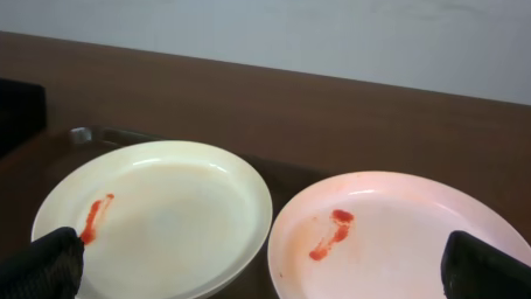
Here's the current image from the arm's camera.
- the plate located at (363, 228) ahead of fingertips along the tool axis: 17.5 centimeters
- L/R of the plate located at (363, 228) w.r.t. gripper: right
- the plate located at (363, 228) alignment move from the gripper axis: 8.5 centimeters to the right and 15.0 centimeters down
